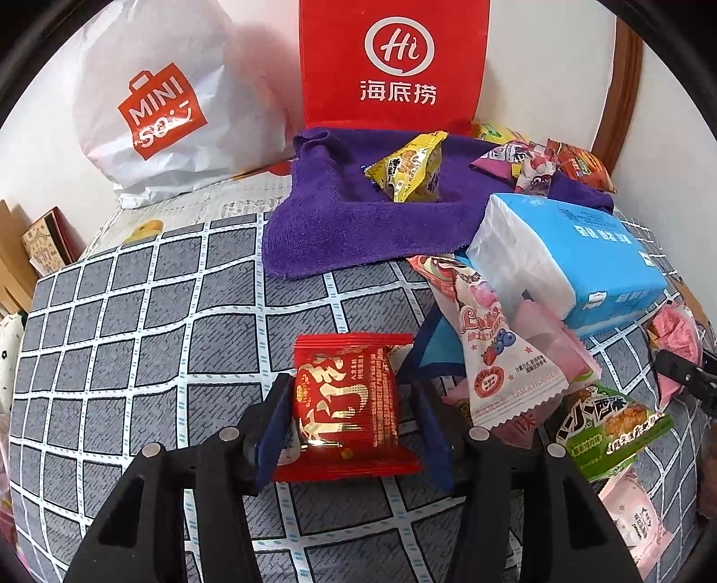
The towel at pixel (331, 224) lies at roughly 0.152 m from the camera.
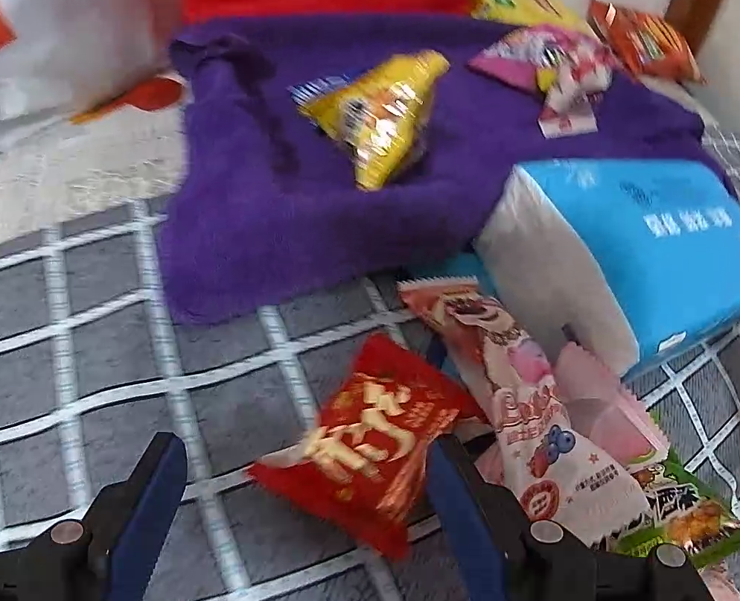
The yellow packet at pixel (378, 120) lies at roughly 0.178 m from the camera.
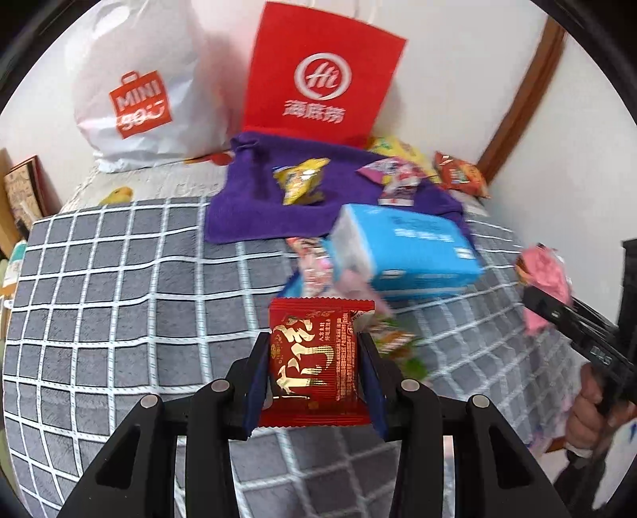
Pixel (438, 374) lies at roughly 0.201 m from the camera.
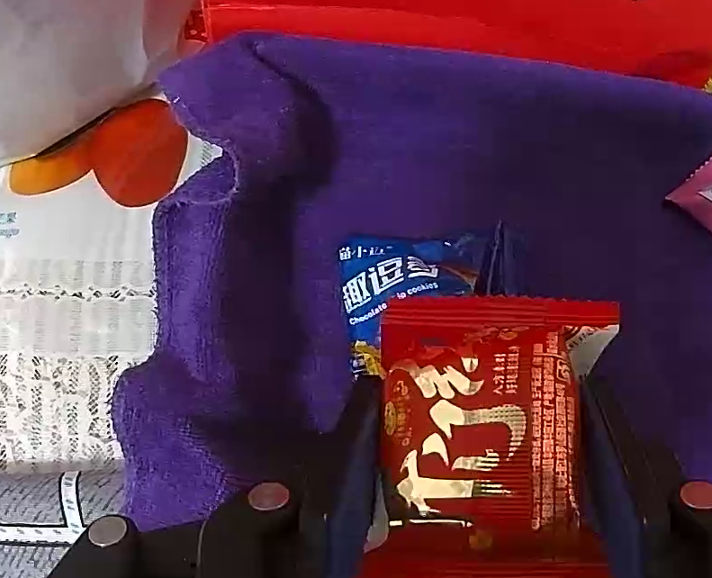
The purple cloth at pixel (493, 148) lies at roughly 0.213 m from the camera.
